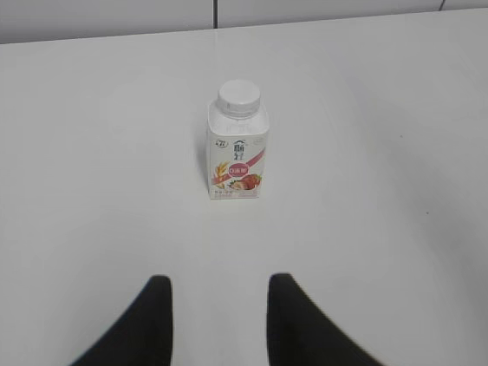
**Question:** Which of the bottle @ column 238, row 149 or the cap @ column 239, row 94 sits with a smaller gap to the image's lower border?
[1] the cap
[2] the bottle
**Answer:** [2] the bottle

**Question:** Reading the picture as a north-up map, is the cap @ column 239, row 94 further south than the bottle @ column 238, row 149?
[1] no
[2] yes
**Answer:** [1] no

